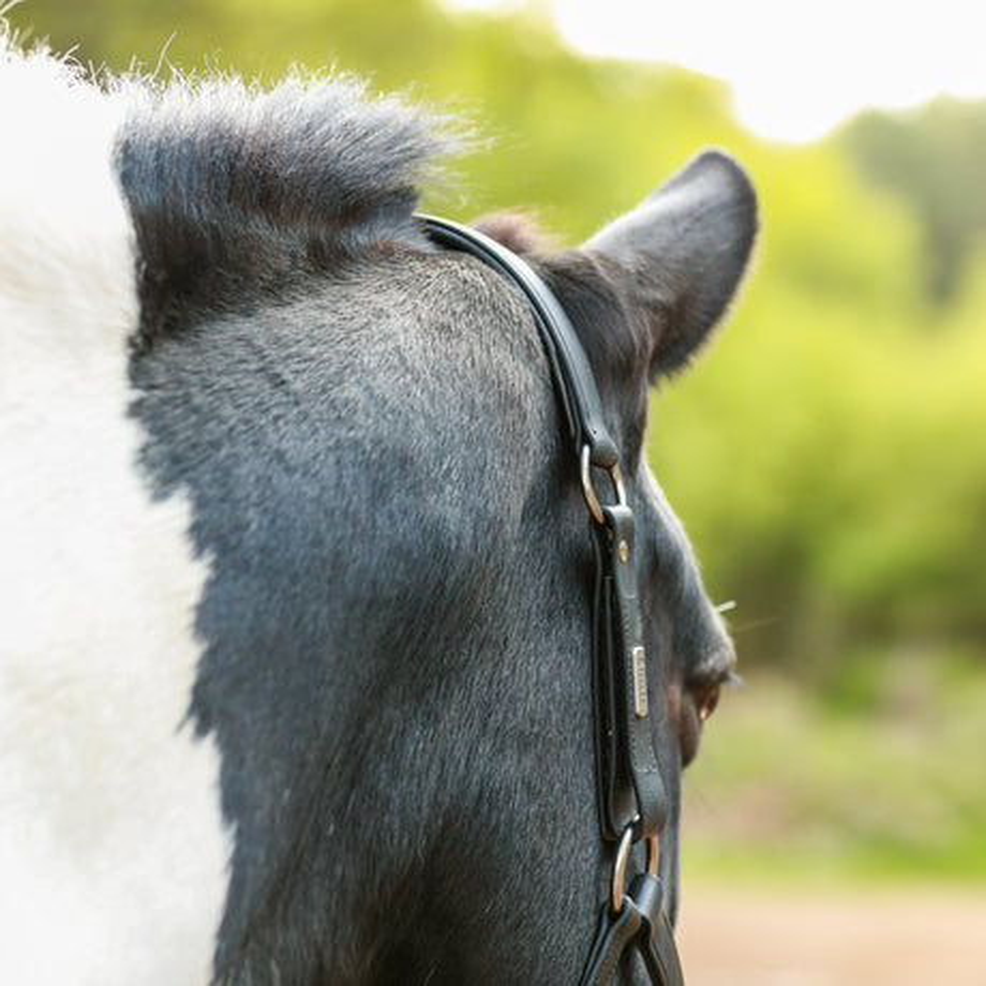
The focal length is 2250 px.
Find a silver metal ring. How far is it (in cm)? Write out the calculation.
Location: (590, 487)
Edges: (586, 446), (605, 521)
Apparent span = √((605 - 586)² + (521 - 446)²) = 77 px
True span ≈ 4.3 cm
Distance = focal length × true span / apparent span = 2250 × 4.3 / 77 = 125.6 cm
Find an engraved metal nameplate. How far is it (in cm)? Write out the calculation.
Location: (639, 682)
Edges: (639, 648), (639, 716)
Apparent span = 716 - 648 = 68 px
True span ≈ 3.9 cm
Distance = focal length × true span / apparent span = 2250 × 3.9 / 68 = 129.0 cm
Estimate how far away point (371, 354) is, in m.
1.202
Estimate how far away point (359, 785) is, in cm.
116.7
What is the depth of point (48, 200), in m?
1.135
